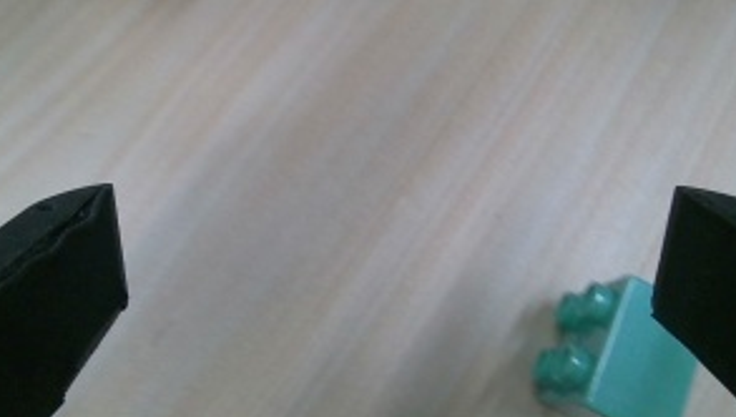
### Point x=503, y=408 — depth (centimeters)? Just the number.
15.0

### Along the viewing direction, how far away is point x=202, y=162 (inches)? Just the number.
6.6

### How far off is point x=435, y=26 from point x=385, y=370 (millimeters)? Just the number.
112

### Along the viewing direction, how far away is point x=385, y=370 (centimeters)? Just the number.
15.2

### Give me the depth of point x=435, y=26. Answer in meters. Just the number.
0.183

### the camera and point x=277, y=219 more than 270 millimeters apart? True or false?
False.

